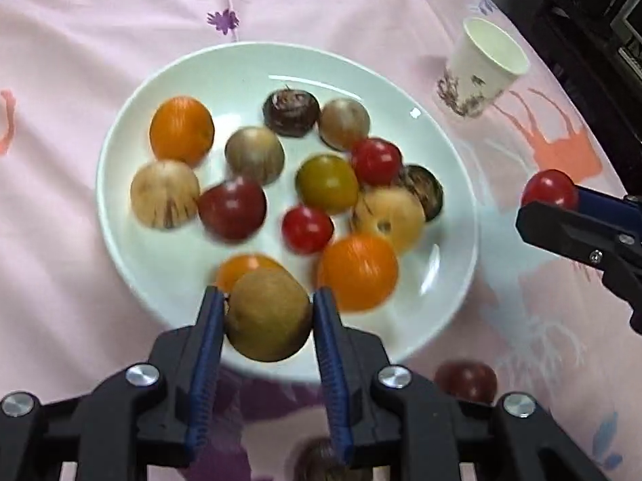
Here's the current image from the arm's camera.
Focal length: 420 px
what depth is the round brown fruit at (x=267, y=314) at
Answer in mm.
The camera is 111 mm from the round brown fruit at (x=267, y=314).
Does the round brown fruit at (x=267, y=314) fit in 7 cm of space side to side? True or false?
true
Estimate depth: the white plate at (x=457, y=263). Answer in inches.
I'd estimate 10.1 in.
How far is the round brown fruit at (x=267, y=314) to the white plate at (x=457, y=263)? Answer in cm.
approx 19.5 cm
